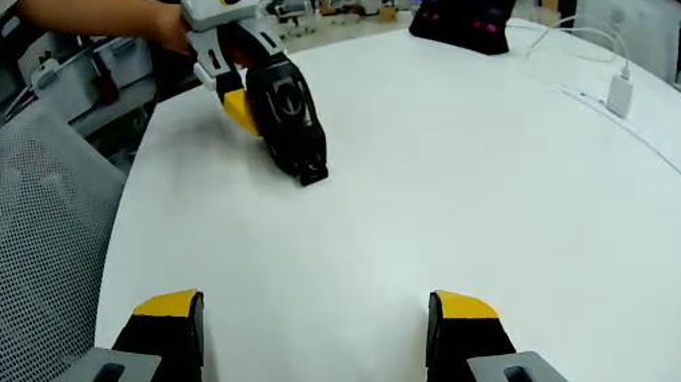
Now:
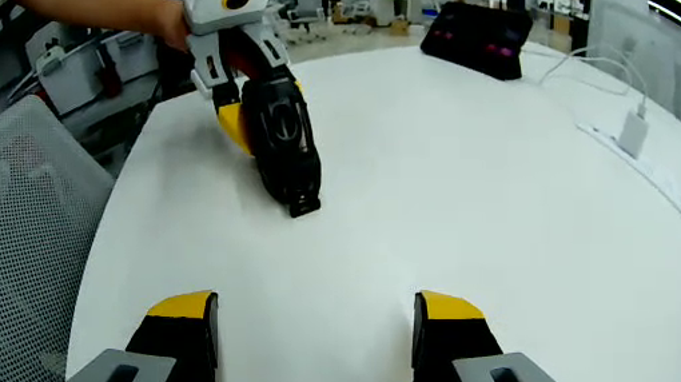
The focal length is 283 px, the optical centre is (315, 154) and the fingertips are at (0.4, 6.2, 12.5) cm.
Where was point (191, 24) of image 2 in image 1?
[192, 21]
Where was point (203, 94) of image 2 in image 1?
[207, 85]
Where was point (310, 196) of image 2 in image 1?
[318, 165]
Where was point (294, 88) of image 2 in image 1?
[295, 69]
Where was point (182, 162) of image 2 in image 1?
[190, 153]
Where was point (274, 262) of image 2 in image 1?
[289, 228]
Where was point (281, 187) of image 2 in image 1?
[290, 162]
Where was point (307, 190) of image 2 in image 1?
[315, 160]
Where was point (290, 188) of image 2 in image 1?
[299, 162]
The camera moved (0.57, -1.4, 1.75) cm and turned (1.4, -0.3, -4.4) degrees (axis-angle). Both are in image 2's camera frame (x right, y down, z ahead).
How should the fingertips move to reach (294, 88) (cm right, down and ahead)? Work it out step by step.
Same point in image 1: (295, 69)
Lens distortion: too large to triangulate
Depth by eye ≈ 21.4 cm
Right of the camera = (x - centre x) * depth / focal length = (294 - 315) * 21.4 / 283 = -1.6 cm
Down from the camera = (y - centre y) * depth / focal length = (88 - 154) * 21.4 / 283 = -5.0 cm
From the fingertips = (right, down, depth) - fingertips = (-1.6, -5.0, 21.4) - (0.4, 6.2, 12.5) = (-2.0, -11.2, 8.9) cm
Would closing now pinch that exact spot? no
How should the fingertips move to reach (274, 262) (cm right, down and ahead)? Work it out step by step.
Same point in image 1: (289, 228)
Lens distortion: too large to triangulate
Depth by eye ≈ 17.5 cm
Right of the camera ≈ -2.7 cm
Down from the camera ≈ 7.1 cm
From the fingertips = (right, down, depth) - fingertips = (-2.7, 7.1, 17.5) - (0.4, 6.2, 12.5) = (-3.1, 0.9, 5.0) cm
Would closing now pinch that exact spot? no
